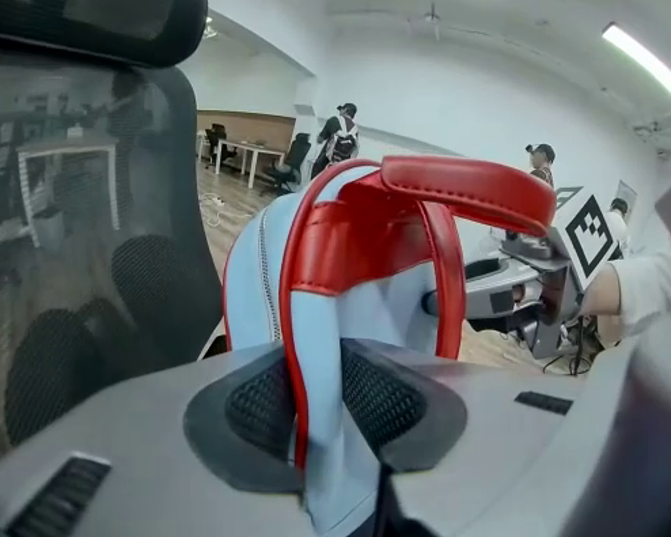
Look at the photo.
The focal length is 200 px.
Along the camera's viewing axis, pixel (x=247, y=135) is 3.70 metres out.
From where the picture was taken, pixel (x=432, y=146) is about 2.49 metres away.
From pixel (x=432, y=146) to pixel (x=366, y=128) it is 1.07 metres.
